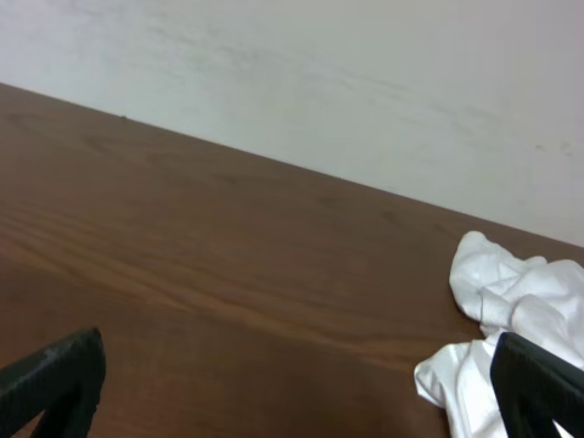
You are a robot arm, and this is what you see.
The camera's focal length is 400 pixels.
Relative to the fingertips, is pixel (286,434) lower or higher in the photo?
lower
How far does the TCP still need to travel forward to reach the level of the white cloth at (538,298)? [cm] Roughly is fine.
25
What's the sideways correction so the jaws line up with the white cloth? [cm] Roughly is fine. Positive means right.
+24
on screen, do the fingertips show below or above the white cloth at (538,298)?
below
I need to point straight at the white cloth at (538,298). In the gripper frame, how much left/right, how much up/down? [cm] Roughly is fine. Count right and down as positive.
(+24, +17)
